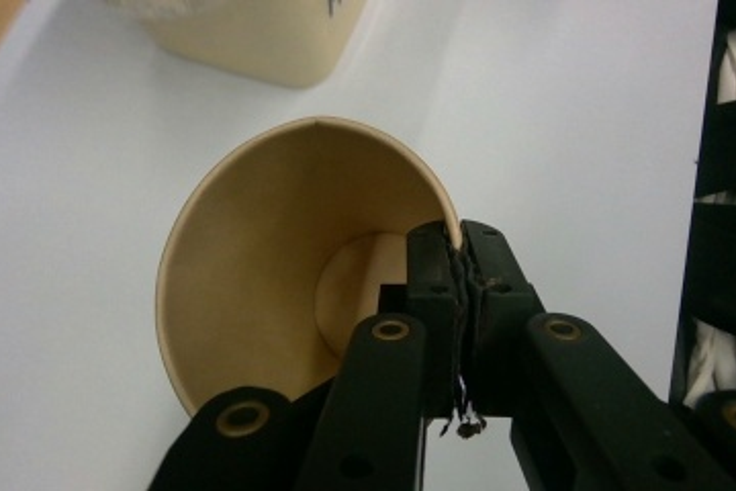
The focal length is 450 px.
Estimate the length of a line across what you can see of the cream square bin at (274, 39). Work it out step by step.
Actual span ≈ 12.7 cm
Opposite edges: (160, 43), (344, 43)
Span in the image = 344 - 160 = 184 px
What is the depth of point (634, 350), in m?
0.26
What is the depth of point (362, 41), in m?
0.32
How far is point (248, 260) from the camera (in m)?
0.15
